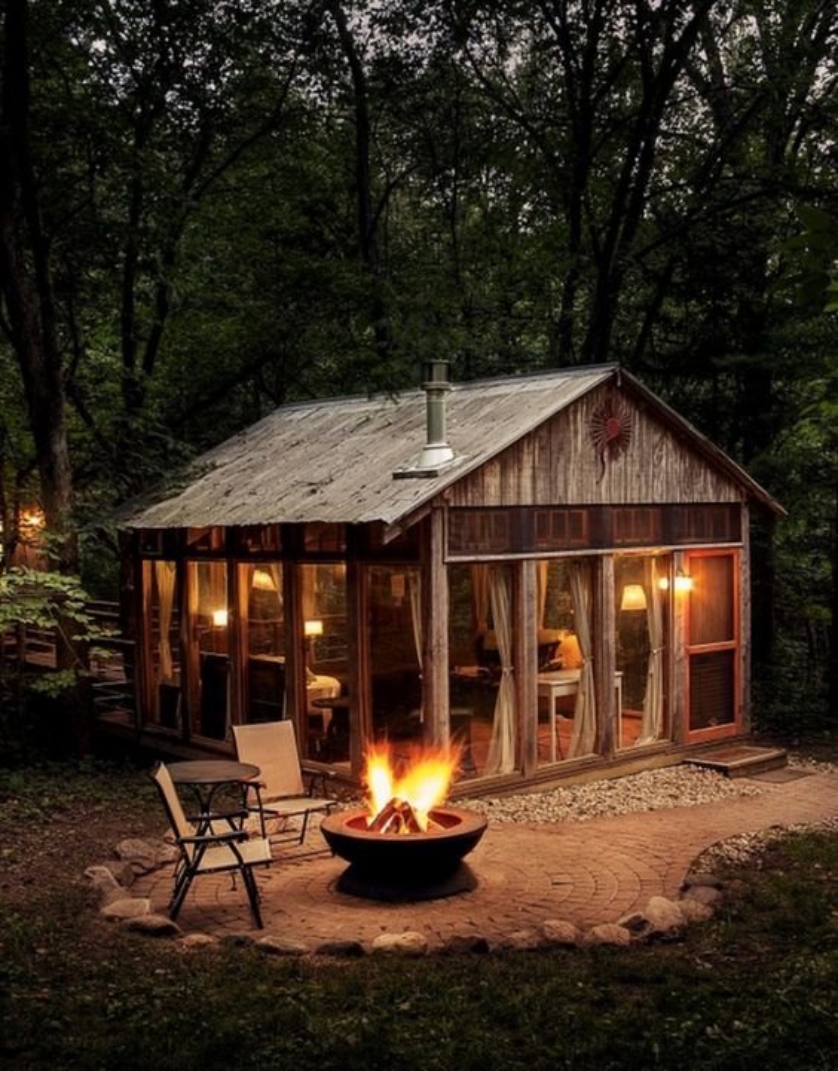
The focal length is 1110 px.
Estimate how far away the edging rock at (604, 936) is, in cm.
676.8
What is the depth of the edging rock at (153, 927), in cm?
697.7
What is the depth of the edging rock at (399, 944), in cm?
663.3
